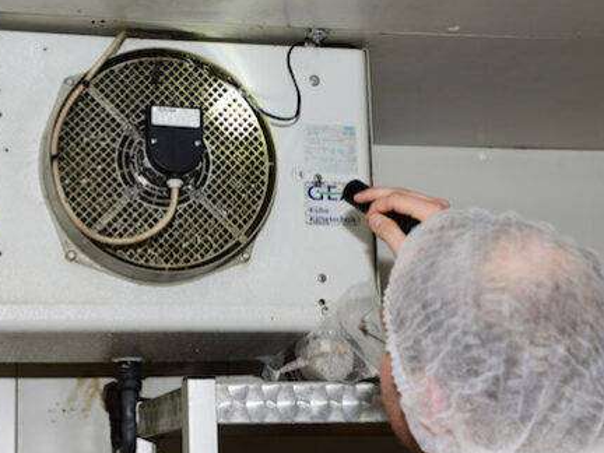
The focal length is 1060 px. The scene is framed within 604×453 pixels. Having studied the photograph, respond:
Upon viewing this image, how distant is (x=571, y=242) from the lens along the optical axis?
103cm

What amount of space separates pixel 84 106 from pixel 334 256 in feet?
1.25

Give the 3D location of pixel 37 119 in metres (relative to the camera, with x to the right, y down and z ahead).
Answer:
(-0.34, -0.14, 1.34)

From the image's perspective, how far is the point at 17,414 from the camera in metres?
1.71

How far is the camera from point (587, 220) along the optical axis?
2043 mm

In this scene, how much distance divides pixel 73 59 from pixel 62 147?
14 centimetres

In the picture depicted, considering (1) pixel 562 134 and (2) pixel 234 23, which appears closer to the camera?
(2) pixel 234 23

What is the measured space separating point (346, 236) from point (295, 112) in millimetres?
182

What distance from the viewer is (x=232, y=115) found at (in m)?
1.39

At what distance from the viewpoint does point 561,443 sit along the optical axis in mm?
1001

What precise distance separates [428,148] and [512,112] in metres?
0.20

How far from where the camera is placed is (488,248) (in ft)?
3.33

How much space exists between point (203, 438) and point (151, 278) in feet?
0.70

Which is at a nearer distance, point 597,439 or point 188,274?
point 597,439

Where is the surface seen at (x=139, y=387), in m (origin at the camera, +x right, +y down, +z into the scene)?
(-0.25, 0.25, 1.63)

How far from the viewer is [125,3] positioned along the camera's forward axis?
1.37 metres

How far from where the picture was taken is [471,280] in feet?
3.31

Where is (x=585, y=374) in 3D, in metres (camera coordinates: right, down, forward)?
(0.26, 0.14, 0.99)

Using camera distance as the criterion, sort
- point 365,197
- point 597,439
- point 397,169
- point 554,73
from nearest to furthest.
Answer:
point 597,439
point 365,197
point 554,73
point 397,169

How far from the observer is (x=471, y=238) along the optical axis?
40.6 inches

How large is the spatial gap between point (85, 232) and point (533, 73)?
79 cm

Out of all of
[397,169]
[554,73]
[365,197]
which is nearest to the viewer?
[365,197]

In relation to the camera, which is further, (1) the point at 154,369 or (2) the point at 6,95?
(1) the point at 154,369
